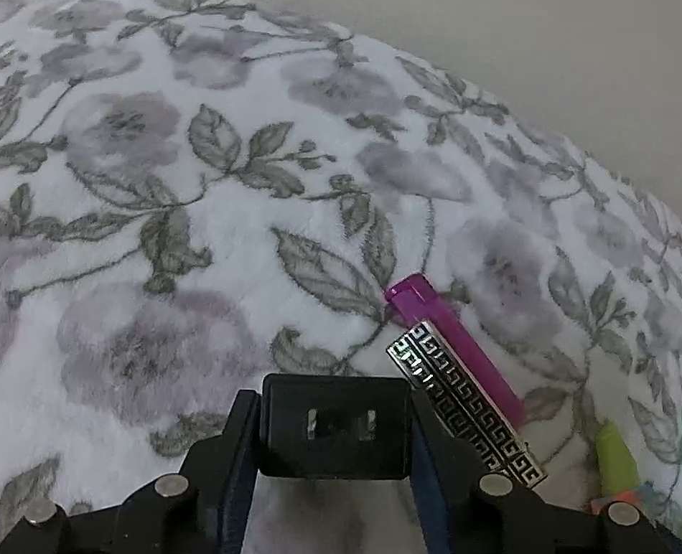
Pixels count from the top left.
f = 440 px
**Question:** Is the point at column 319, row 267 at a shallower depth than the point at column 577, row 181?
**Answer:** yes

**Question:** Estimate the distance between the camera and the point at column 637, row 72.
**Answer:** 0.285 meters

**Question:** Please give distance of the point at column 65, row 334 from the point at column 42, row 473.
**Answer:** 0.052 meters

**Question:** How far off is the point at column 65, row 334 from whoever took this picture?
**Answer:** 0.138 meters

